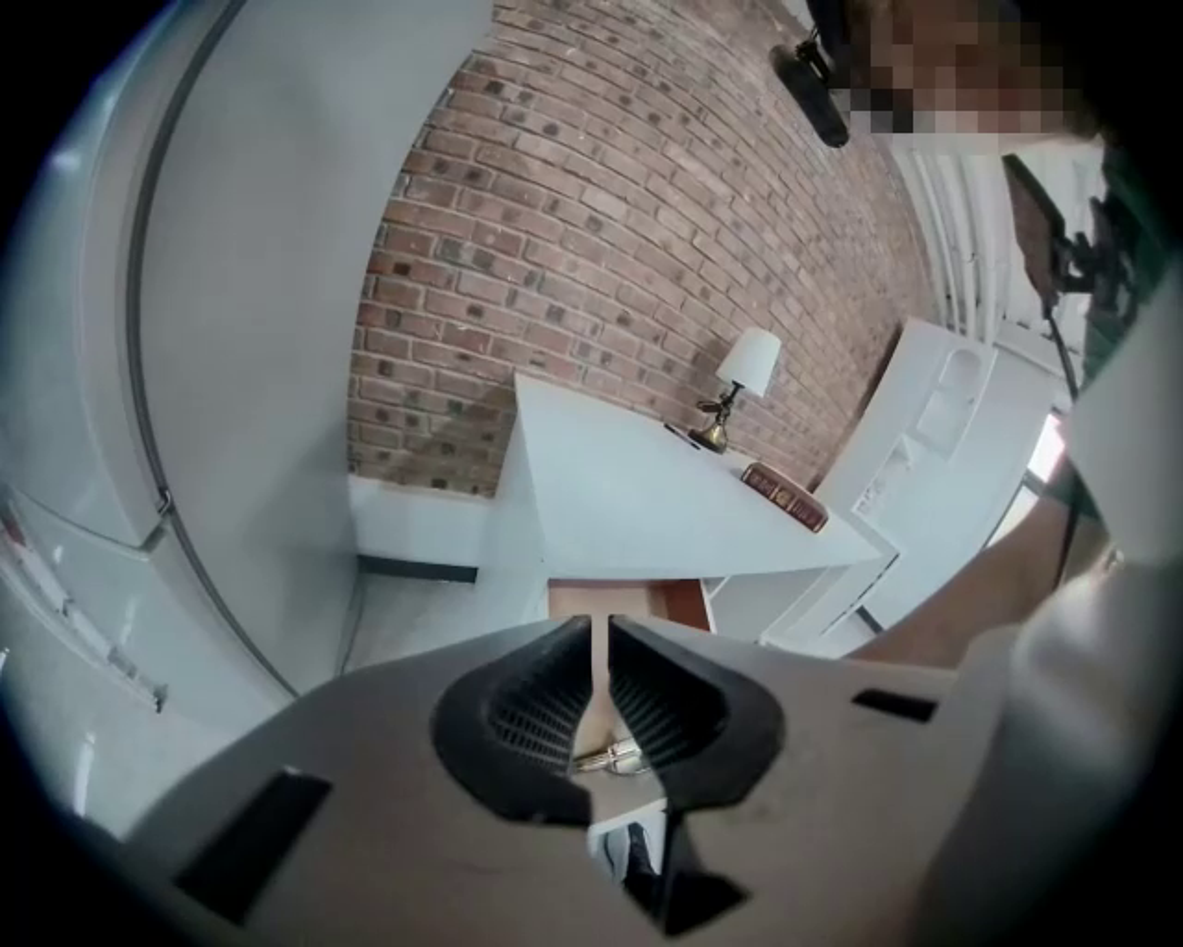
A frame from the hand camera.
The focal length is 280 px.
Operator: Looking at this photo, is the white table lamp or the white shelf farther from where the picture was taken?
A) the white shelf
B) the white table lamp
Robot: B)
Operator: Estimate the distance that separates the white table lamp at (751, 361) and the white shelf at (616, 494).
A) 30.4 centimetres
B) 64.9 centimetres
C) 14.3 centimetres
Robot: B)
